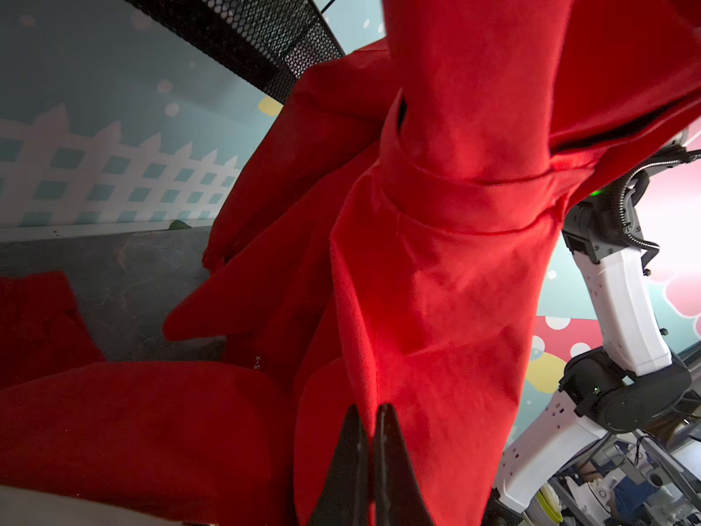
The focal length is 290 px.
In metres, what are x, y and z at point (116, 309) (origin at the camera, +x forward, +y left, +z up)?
(0.401, 0.299, -0.055)

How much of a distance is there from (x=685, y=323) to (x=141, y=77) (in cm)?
112.9

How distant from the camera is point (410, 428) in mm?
105

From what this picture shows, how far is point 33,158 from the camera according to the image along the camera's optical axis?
366 mm

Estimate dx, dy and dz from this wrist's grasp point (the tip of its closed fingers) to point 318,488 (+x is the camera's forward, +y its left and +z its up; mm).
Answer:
(42, 21, -48)

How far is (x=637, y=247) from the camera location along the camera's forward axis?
12.83 inches

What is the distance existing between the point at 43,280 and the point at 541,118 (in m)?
0.472

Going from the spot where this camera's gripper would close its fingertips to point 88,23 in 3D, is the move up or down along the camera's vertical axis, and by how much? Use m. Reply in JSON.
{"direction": "up", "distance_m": 0.274}

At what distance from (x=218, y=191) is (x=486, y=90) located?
2.337 feet

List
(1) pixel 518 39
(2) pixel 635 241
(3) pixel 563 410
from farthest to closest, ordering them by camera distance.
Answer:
(3) pixel 563 410 > (2) pixel 635 241 > (1) pixel 518 39

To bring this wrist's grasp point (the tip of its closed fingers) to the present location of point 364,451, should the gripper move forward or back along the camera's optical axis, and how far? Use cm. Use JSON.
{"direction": "back", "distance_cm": 2.1}

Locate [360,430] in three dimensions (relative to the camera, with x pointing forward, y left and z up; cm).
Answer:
(8.2, -0.3, -4.3)

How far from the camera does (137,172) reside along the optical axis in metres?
0.488

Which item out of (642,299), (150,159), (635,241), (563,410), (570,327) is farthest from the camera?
(570,327)

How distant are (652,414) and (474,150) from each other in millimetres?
542

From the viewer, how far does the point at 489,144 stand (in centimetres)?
6.7

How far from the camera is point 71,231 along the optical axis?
0.456m

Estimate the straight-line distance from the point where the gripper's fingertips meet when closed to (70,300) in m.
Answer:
0.407

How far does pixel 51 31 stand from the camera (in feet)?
0.966

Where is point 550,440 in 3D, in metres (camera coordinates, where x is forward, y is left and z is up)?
(0.439, -0.309, -0.256)

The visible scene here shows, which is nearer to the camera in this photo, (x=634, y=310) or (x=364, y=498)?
(x=364, y=498)

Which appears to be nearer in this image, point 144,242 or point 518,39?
point 518,39

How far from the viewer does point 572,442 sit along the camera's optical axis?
42.9cm

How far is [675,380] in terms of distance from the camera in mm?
360

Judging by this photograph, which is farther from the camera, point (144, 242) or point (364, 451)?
point (144, 242)

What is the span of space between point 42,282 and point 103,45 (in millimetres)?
249

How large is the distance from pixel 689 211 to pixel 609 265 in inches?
19.33
